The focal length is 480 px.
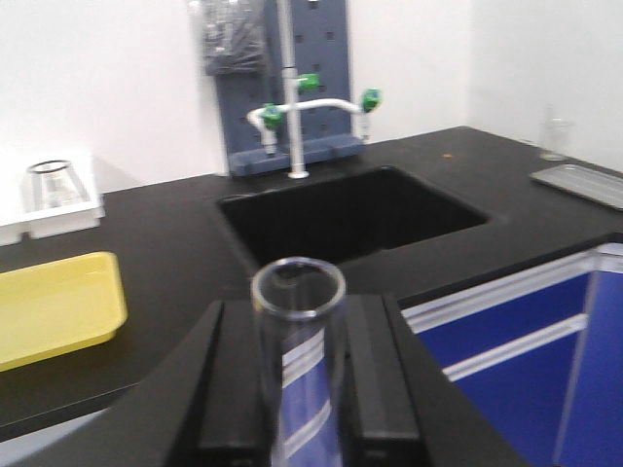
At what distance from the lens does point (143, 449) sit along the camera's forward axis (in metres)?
0.067

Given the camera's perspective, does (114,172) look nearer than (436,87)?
Yes

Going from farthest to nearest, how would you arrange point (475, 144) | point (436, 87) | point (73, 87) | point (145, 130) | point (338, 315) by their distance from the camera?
point (436, 87) → point (475, 144) → point (145, 130) → point (73, 87) → point (338, 315)

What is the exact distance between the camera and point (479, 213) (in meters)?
1.018

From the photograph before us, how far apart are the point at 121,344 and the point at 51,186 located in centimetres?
53.7

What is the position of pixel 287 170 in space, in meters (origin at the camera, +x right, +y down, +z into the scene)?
(-0.035, -0.116, 1.311)

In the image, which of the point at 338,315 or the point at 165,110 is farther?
the point at 165,110

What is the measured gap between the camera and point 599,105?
3.885ft

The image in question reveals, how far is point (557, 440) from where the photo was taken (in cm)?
116.7

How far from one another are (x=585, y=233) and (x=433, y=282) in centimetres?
34.6

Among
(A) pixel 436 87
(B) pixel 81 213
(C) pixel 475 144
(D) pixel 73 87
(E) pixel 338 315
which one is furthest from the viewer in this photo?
(A) pixel 436 87

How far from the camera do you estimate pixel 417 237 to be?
1233 millimetres

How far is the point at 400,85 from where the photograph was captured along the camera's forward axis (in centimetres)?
147.9

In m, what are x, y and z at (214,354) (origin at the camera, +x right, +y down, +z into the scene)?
(-0.017, 0.029, 0.098)

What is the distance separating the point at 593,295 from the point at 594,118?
47.1 cm

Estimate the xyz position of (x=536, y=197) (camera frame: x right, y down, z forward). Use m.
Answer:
(0.520, -0.033, 1.067)

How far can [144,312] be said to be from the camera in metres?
0.756

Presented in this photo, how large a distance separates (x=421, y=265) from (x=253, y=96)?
2.241 feet

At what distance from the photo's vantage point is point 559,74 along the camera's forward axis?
126.6 cm

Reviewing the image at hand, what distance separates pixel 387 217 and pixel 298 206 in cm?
27.5

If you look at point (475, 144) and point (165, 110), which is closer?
point (165, 110)

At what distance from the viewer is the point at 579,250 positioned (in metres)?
0.895

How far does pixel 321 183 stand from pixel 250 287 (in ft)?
1.611
